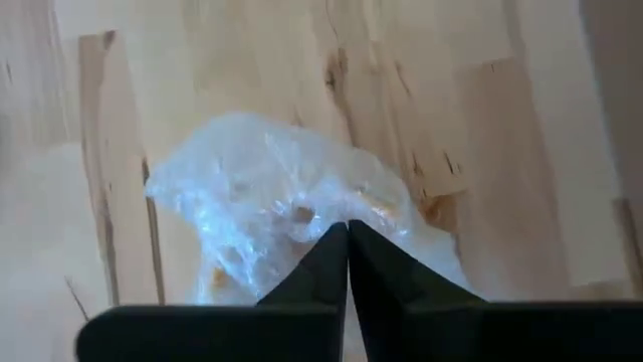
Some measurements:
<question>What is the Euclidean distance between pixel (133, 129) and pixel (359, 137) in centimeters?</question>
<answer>Around 15.8 cm</answer>
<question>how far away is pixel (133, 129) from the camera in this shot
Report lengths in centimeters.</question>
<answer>Around 22.6 cm</answer>
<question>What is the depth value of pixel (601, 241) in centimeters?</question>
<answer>Around 22.0 cm</answer>
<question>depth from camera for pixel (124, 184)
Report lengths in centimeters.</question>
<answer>Around 22.6 cm</answer>
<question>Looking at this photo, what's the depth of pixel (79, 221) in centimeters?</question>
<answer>Around 22.6 cm</answer>
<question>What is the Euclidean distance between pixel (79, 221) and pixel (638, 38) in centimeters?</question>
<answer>Around 39.8 cm</answer>
